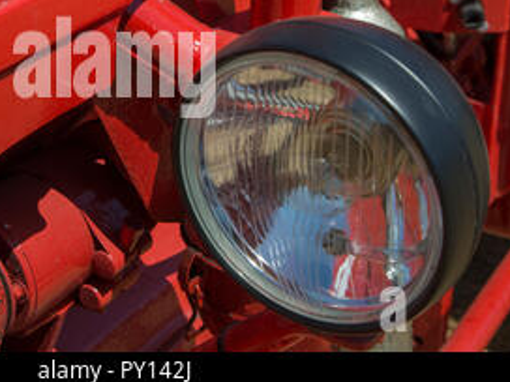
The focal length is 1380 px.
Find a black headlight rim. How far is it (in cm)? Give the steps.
Pixel: (405, 103)
Edges: (300, 17), (465, 264)
Size in pixels = sqrt((465 - 300)^2 + (264 - 17)^2) = 297 px
Actual size: about 13.7 cm
Distance from the camera = focal length * actual size / size in pixels = 1380 * 13.7 / 297 = 63.7 cm
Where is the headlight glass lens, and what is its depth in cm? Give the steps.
Pixel: (310, 190)
Edges: (216, 75), (409, 302)
Size in pixels = sqrt((409 - 216)^2 + (302 - 75)^2) = 298 px
Actual size: about 14.8 cm
Distance from the camera = focal length * actual size / size in pixels = 1380 * 14.8 / 298 = 68.5 cm
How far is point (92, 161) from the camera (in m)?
0.855
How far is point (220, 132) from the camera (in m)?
0.700
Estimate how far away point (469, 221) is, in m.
0.637
